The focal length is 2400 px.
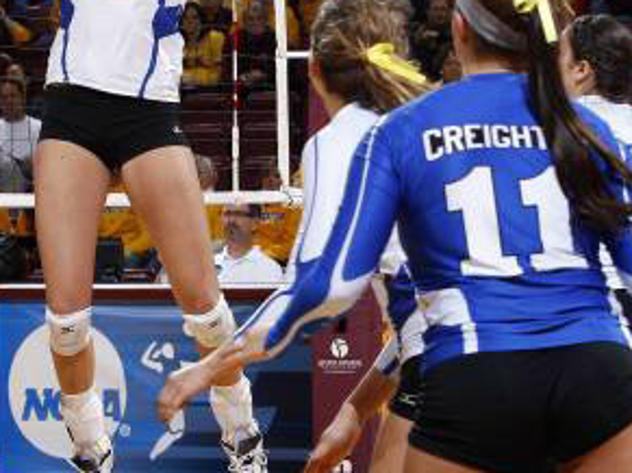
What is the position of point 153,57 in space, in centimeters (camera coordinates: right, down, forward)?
(-52, -58, 769)

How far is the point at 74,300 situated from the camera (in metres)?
7.78

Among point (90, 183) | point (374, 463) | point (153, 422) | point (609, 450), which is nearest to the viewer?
point (609, 450)

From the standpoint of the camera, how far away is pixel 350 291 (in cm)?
469

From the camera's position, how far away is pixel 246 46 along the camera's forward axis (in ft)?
57.7

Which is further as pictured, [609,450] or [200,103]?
[200,103]

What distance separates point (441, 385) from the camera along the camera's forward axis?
4601 millimetres

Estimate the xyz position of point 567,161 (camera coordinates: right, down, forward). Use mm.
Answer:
(478, -143, 4623)

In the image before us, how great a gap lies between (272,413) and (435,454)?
29.3 ft

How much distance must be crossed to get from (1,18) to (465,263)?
12.1 m

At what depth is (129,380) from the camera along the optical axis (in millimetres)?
13627

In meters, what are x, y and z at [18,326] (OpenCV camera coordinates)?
(-1.72, 0.53, 13.89)

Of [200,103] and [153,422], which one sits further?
[200,103]

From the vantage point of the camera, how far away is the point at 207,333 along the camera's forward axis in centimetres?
800

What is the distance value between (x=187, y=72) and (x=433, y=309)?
12.1 meters

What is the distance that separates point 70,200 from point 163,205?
1.00 feet

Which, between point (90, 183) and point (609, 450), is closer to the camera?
point (609, 450)

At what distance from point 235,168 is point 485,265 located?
536 cm

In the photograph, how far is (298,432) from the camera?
13.4 metres

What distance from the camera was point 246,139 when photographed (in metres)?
15.4

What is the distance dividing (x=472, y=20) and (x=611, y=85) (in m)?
2.34

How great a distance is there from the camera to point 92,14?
7645mm

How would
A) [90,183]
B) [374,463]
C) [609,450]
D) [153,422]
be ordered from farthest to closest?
1. [153,422]
2. [90,183]
3. [374,463]
4. [609,450]
